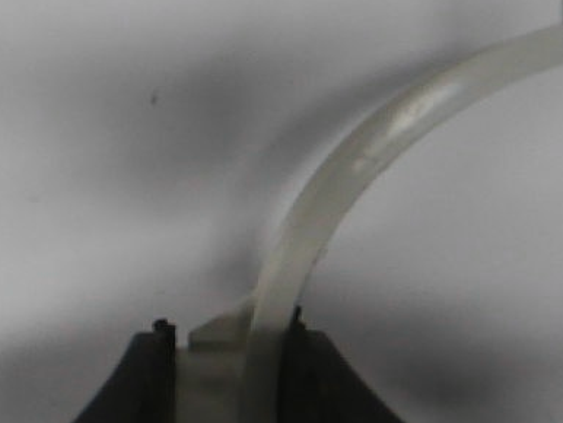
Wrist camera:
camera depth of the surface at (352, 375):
4.2 in.
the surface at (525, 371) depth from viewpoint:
6.8 in.
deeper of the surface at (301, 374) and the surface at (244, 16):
The surface at (244, 16).
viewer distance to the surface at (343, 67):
6.3 in.
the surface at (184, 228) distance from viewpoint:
6.2 in.
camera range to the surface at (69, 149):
6.0 in.
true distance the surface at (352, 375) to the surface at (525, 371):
3.3 in.
